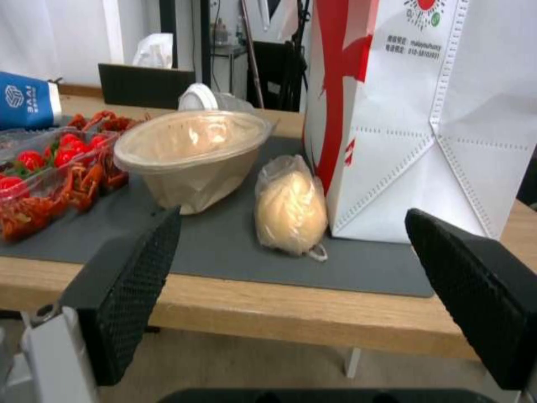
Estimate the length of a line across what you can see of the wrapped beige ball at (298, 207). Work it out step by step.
Physical size ≈ 7.4 cm
Opposite edges: (254, 207), (325, 208)
Size in pixels = sqrt((325 - 254)^2 + (208 - 207)^2) = 71 px
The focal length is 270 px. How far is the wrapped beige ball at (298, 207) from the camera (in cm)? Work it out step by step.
Distance = focal length * physical size / size in pixels = 270 * 7.4 / 71 = 28.1 cm
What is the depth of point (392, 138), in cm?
26.4
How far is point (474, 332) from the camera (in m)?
0.084
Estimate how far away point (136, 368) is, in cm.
101.4
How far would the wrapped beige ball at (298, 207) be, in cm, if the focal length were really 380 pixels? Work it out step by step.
Distance = focal length * physical size / size in pixels = 380 * 7.4 / 71 = 39.6 cm
